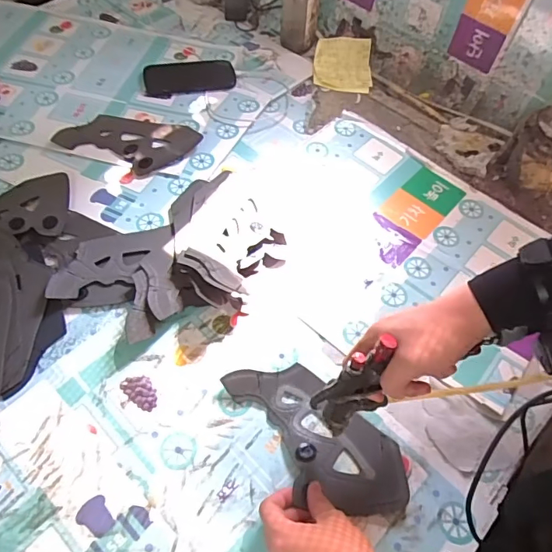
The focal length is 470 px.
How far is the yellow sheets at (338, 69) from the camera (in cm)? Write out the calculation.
Edges: (312, 66), (370, 66)
Real span ≈ 11.4 cm
Span in the image = 370 - 312 = 58 px
Distance = focal length * real span / span in the image = 470 * 11.4 / 58 = 92.4 cm
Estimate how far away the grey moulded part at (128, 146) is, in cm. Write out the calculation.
Edges: (51, 136), (187, 155)
Real span ≈ 22.9 cm
Span in the image = sqrt((187 - 51)^2 + (155 - 136)^2) = 137 px
Distance = focal length * real span / span in the image = 470 * 22.9 / 137 = 78.6 cm
